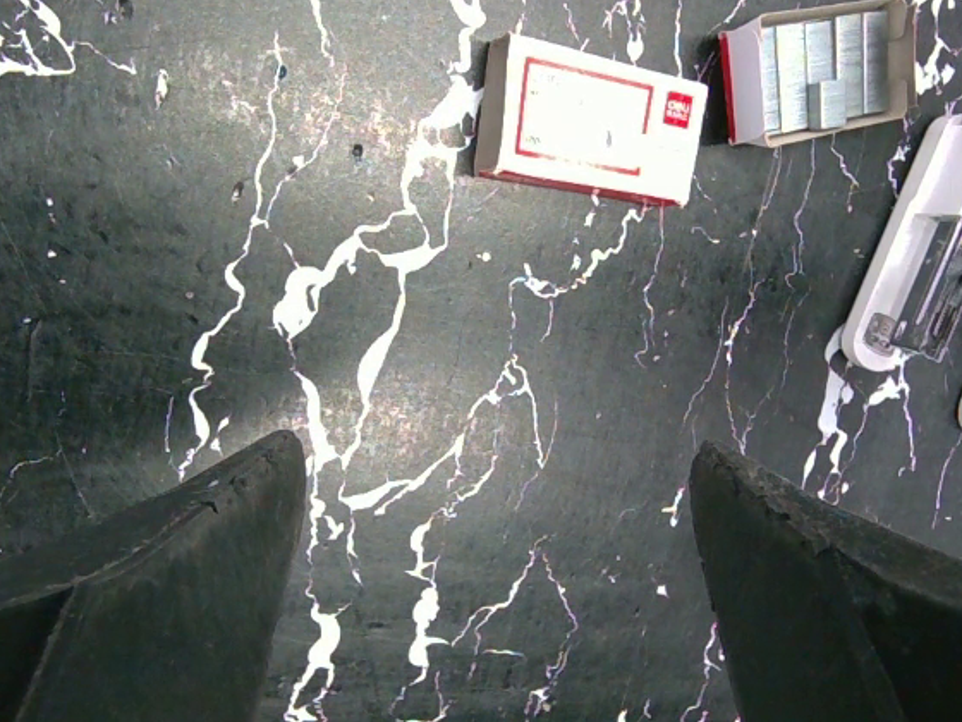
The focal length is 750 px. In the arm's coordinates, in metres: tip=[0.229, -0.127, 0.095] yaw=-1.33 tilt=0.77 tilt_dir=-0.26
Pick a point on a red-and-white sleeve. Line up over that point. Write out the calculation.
Red-and-white sleeve: at (588, 117)
Spot straight below the gripper: (381, 370)
Gap right in the picture ≈ 0.059 m
Gap up in the picture ≈ 0.073 m
Picture right, in the arm's axes = (cos(yaw), sin(yaw)) = (cos(-1.33), sin(-1.33)) = (0.238, -0.971)
Picture up, in the arm's axes = (-sin(yaw), cos(yaw)) = (0.971, 0.238)
Move = gap right × picture right + gap up × picture up = 0.059 × (0.238, -0.971) + 0.073 × (0.971, 0.238) = (0.085, -0.040) m
Goal = tip + move = (0.229, -0.127) + (0.085, -0.040) = (0.314, -0.167) m
Length of the move = √(0.085² + (-0.040)²) = 0.094 m
Lined up to begin with (within 0.02 m)? 0.094 ≥ 0.02, so no
